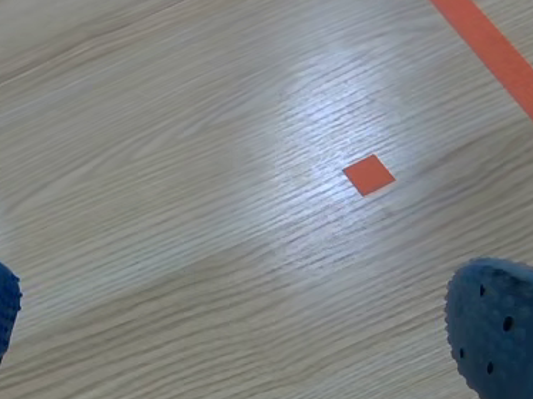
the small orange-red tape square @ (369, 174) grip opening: 2.0 cm
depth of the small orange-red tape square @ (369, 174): 30.5 cm
